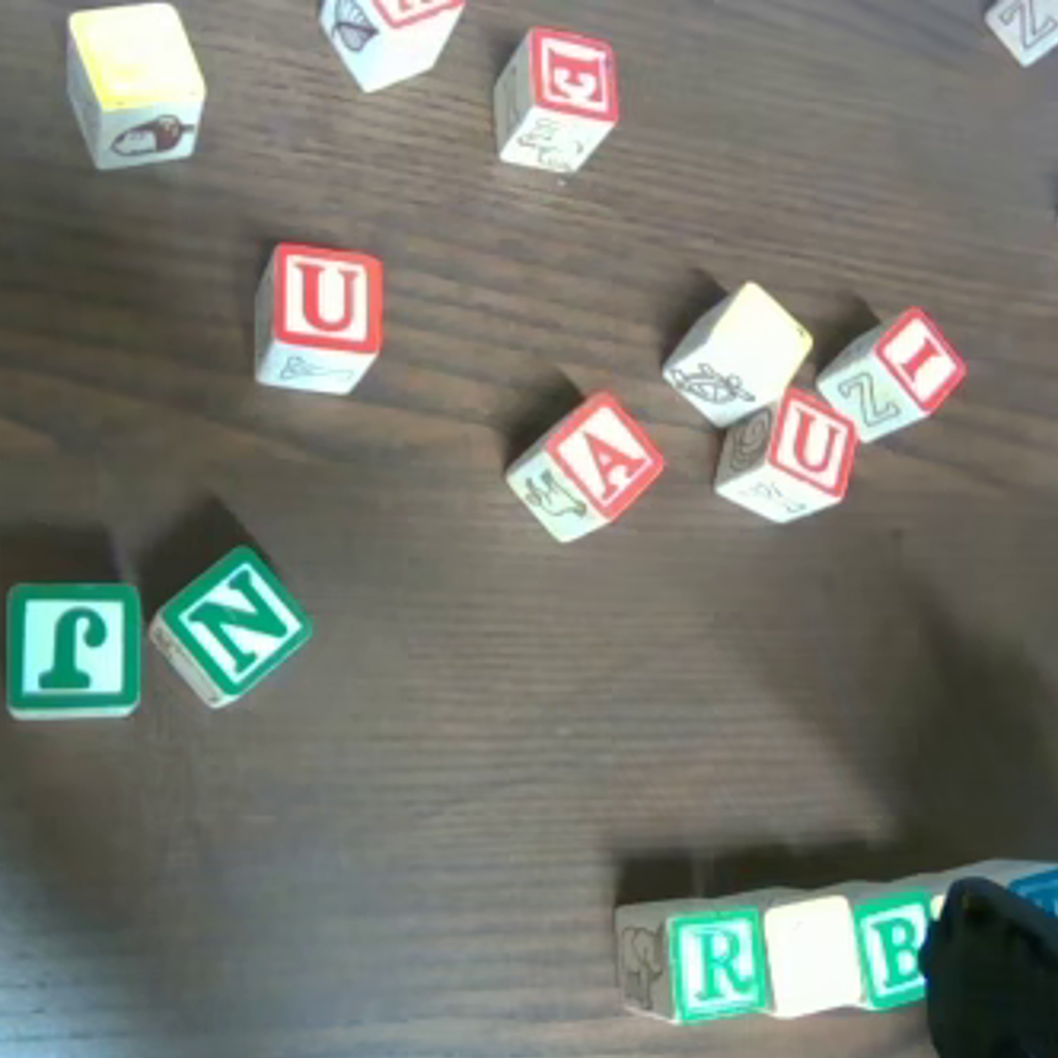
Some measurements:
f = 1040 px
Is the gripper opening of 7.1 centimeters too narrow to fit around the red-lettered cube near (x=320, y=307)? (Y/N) N
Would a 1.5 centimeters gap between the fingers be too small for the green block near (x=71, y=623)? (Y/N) Y
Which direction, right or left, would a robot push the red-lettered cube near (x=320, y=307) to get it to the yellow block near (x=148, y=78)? left
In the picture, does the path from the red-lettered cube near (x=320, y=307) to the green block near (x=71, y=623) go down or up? down
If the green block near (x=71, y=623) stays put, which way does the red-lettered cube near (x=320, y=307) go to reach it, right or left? left
